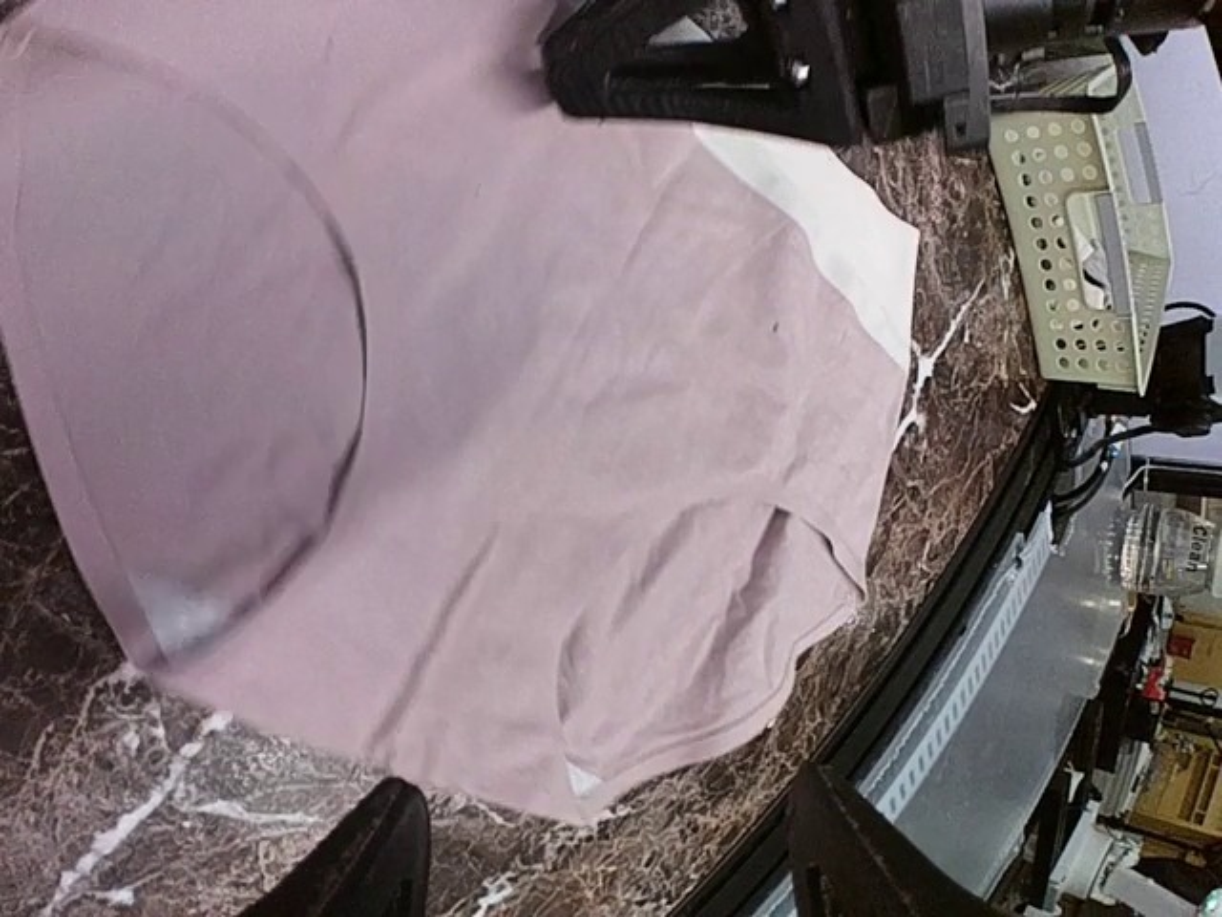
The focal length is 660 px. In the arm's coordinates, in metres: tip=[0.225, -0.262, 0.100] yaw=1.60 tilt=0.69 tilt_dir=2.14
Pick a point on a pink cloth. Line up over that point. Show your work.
Pink cloth: pixel (312, 239)
Where the gripper would land: (416, 646)
Error right in the image ≈ -0.024 m
Error up in the image ≈ 0.104 m
Image right, in the arm's axes = (cos(yaw), sin(yaw)) = (cos(1.60), sin(1.60)) = (-0.029, 1.000)
Image up, in the arm's axes = (-sin(yaw), cos(yaw)) = (-1.000, -0.029)
Move = error right × image right + error up × image up = -0.024 × (-0.029, 1.000) + 0.104 × (-1.000, -0.029) = (-0.103, -0.027) m
New position = tip + move = (0.225, -0.262) + (-0.103, -0.027) = (0.122, -0.289) m
Distance to move = √((-0.103)² + (-0.027)²) = 0.106 m
Lined up before the move (within 0.02 m)? 0.106 ≥ 0.02, so no
